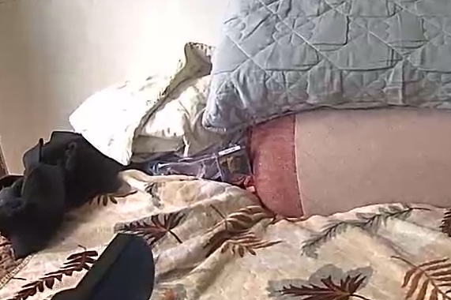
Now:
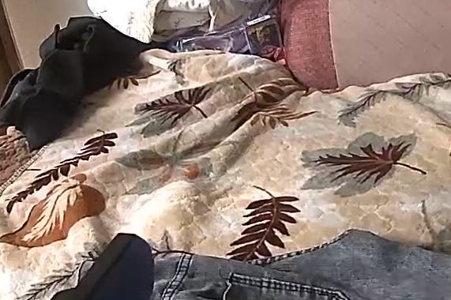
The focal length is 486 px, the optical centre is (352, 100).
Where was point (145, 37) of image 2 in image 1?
[124, 159]
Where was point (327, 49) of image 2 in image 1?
[293, 179]
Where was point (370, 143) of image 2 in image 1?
[329, 275]
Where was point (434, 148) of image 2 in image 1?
[388, 281]
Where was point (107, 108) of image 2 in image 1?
[88, 224]
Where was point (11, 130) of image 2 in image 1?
out of view
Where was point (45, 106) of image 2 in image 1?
[29, 218]
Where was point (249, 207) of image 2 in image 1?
out of view
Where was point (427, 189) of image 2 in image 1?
out of view
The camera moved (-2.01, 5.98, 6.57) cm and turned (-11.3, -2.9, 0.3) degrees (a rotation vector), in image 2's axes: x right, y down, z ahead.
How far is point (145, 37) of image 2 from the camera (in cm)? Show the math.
In image 1: (124, 159)
Lens distortion: too large to triangulate
Depth by eye ≈ 84.6 cm
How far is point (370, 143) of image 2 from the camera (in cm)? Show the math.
In image 1: (329, 275)
Lens distortion: too large to triangulate
Depth by eye ≈ 64.9 cm
